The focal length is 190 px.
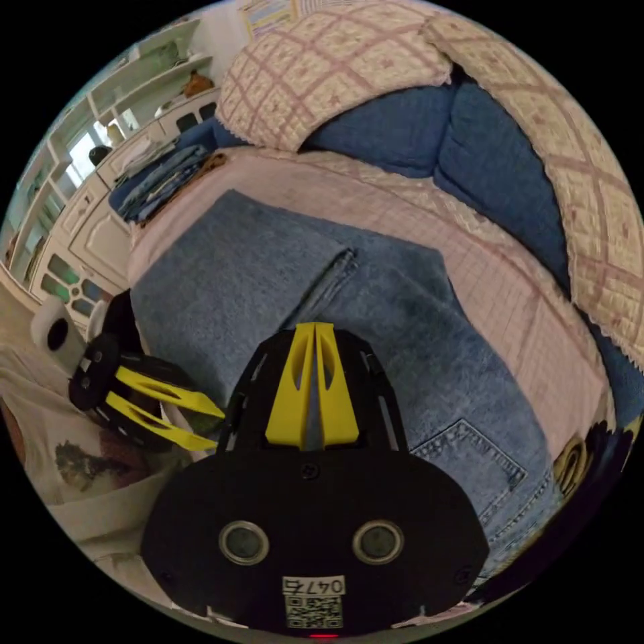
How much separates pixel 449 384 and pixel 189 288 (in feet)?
1.677

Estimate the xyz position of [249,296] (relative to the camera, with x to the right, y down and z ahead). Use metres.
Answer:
(-0.132, -0.051, 0.311)

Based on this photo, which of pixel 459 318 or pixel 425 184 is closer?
pixel 459 318

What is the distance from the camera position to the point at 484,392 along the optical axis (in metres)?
0.199

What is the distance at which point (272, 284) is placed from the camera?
30.8 centimetres

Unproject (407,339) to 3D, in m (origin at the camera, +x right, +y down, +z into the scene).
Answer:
(0.114, 0.019, 0.246)

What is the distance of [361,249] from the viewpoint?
0.992 ft

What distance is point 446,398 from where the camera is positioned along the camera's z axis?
20.9cm

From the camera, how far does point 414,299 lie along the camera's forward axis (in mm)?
256

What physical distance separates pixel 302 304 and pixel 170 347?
29.0 cm

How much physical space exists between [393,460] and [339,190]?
52.7 cm

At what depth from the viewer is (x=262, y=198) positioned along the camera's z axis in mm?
431

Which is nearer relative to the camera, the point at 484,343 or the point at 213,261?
the point at 484,343

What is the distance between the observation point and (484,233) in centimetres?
31.4

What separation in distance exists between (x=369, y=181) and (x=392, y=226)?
0.710 ft

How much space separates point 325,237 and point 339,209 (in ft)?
0.393

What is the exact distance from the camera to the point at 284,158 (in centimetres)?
54.1

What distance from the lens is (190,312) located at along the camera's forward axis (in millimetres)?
326

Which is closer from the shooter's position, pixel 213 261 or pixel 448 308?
pixel 448 308

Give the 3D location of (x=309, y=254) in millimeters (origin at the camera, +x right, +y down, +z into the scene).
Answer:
(-27, -123, 312)

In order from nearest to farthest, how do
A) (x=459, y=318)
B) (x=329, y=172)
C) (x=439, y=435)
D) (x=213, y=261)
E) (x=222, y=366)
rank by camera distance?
(x=439, y=435) → (x=459, y=318) → (x=222, y=366) → (x=213, y=261) → (x=329, y=172)

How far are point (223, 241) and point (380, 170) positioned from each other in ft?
1.650

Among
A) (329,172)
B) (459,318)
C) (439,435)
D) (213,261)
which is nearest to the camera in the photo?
(439,435)
